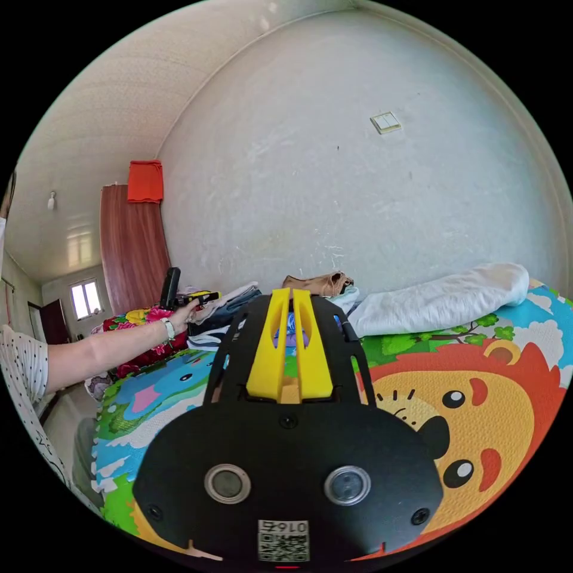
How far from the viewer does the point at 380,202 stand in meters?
0.621

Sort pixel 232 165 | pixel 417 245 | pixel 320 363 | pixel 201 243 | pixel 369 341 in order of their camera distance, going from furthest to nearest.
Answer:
1. pixel 201 243
2. pixel 232 165
3. pixel 417 245
4. pixel 369 341
5. pixel 320 363

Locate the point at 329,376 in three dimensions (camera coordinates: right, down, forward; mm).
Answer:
(17, 35, 64)

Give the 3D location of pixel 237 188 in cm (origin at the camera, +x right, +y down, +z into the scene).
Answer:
(-34.8, -69.9, 97.6)

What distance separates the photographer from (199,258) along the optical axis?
4.455 feet

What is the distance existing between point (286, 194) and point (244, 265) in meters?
0.540

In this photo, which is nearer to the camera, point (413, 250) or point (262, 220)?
point (413, 250)

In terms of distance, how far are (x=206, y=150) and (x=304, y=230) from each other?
47.26 inches

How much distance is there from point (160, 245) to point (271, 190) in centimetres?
153.8

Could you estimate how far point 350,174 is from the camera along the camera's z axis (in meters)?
0.644

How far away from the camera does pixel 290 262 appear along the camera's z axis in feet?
3.071

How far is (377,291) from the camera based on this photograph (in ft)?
2.428

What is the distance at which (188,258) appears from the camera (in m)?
1.447

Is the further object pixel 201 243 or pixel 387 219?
pixel 201 243

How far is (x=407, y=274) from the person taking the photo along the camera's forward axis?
2.127 ft

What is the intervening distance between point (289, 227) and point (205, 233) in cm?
79.1

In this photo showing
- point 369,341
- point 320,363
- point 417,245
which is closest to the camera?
point 320,363

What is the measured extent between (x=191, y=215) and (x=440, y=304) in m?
1.762

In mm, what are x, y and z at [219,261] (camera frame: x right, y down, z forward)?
(-540, -243, 1226)

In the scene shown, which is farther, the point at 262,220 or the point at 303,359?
the point at 262,220

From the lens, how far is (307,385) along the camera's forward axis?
2.42 inches

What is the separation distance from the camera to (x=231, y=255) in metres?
1.149

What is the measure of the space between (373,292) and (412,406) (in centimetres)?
64.6
